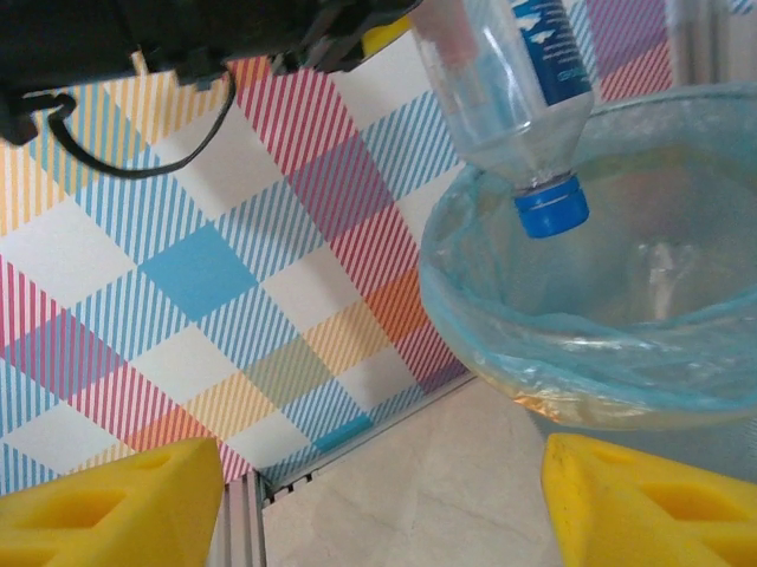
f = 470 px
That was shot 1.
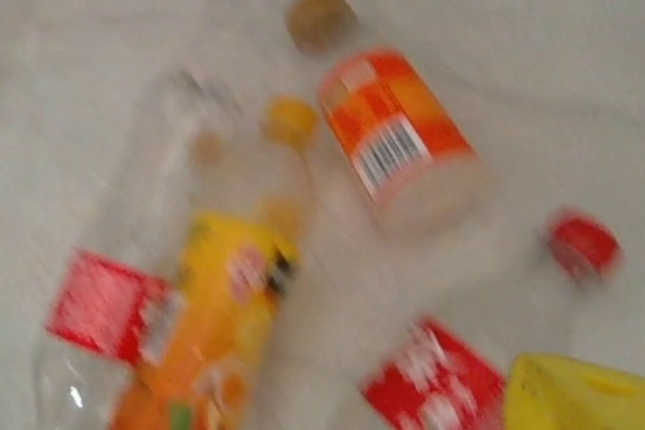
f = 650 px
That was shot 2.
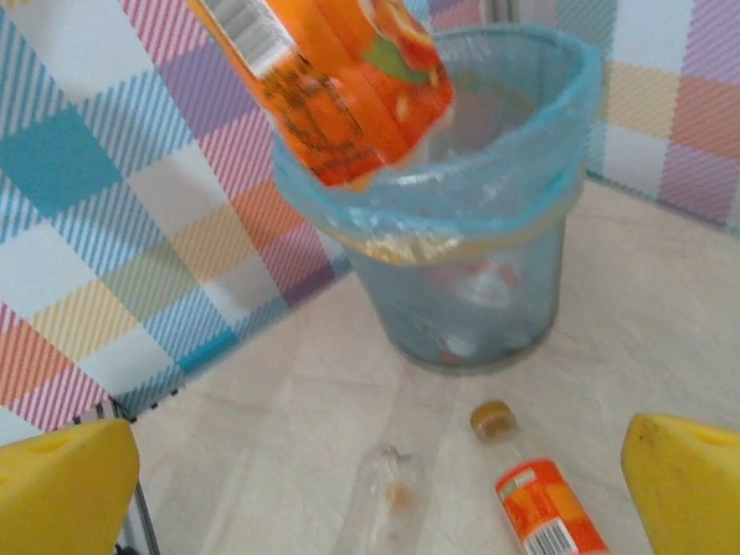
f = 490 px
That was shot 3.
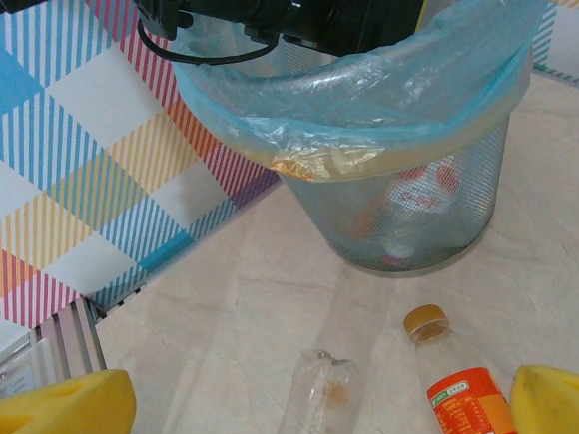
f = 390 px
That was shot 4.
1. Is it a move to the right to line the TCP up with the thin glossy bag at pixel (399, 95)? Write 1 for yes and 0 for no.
1
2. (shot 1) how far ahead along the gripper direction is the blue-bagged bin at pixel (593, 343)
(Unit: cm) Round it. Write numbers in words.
thirteen centimetres
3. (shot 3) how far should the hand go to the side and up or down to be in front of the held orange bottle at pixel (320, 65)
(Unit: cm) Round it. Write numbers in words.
left by two centimetres and up by six centimetres
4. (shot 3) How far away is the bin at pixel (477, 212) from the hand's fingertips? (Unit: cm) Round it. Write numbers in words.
twenty-seven centimetres
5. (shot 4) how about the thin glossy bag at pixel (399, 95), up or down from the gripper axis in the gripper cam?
up
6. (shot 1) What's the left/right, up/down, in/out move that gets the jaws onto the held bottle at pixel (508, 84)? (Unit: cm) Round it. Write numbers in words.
right by five centimetres, up by six centimetres and forward by fourteen centimetres
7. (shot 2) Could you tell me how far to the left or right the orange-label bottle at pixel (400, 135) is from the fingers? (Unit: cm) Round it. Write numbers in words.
right by eight centimetres
